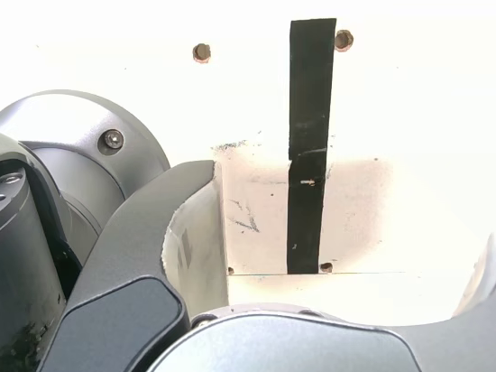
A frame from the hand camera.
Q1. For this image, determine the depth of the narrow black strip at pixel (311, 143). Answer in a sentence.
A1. The depth is 0.184 m.

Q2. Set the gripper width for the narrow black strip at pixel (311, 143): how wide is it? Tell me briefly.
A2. Just about 0.020 m.

